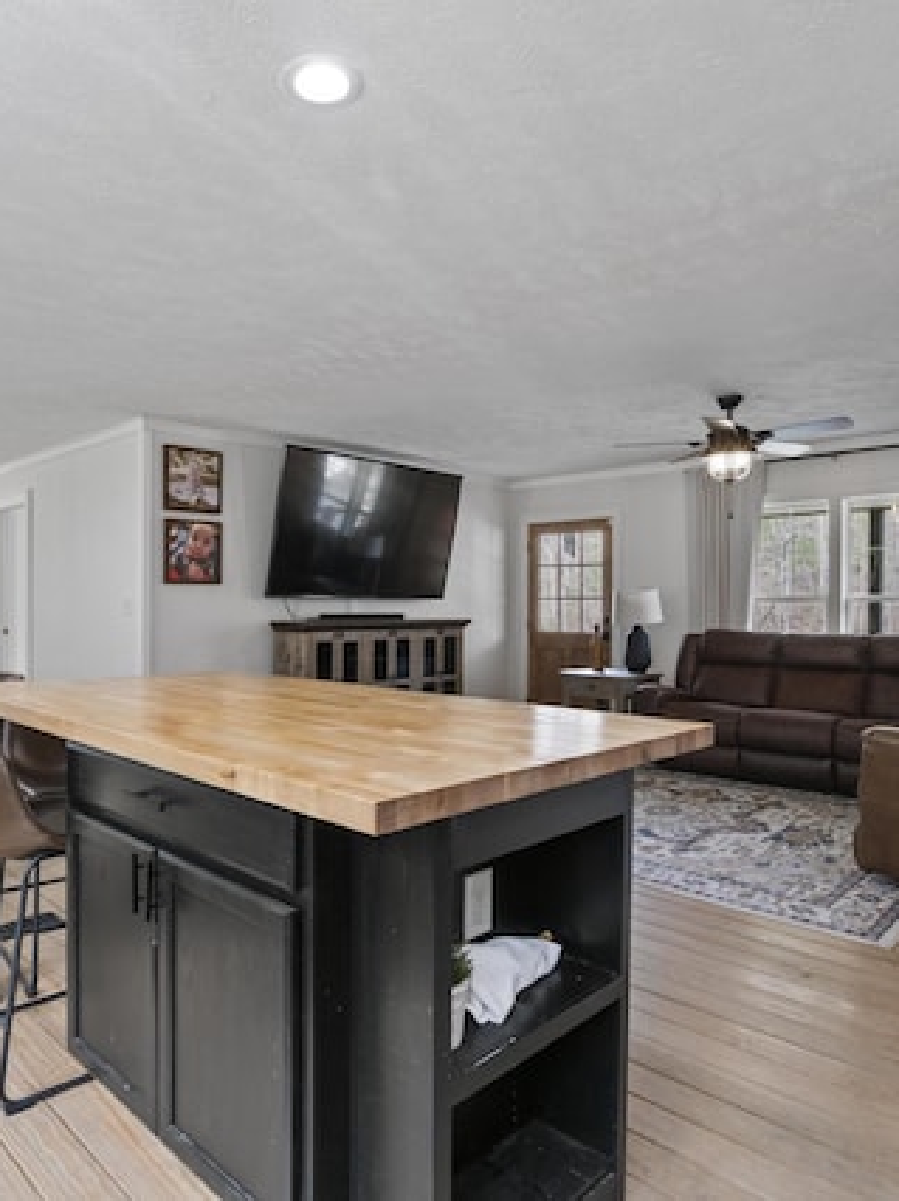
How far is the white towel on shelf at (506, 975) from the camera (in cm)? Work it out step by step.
Edges: (464, 950), (561, 950)
True size ≈ 18.6 cm
Apparent size = 561 - 464 = 97 px
Focal length ≈ 820 px
Distance from the camera = focal length · true size / apparent size = 820 · 18.6 / 97 = 157.2 cm
